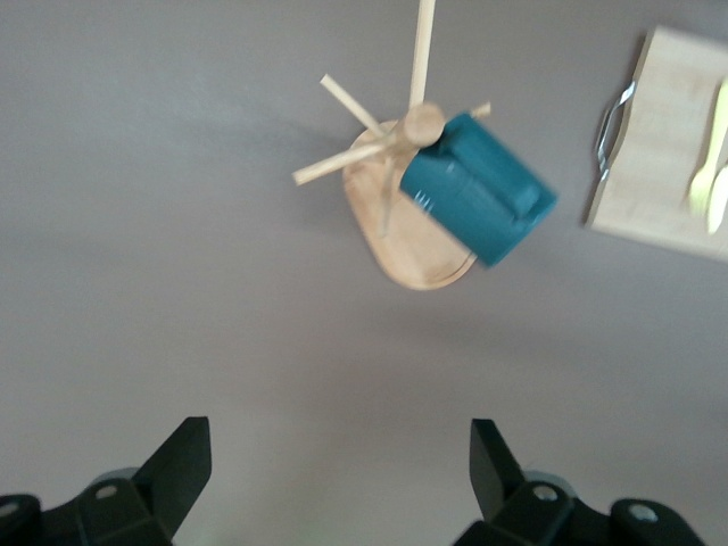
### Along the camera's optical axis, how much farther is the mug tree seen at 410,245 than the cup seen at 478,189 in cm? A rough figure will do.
26cm

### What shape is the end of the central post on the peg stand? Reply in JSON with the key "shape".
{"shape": "round"}

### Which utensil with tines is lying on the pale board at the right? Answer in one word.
Fork

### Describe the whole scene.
A teal mug hangs on a wooden stand with several pegs, on a plain grey surface. To the right is a pale wooden board or tray with a metal handle, with a light-coloured fork and another utensil lying on it. Two black gripper fingers reach in from the bottom of the view.

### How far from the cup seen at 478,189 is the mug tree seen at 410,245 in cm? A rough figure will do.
26cm

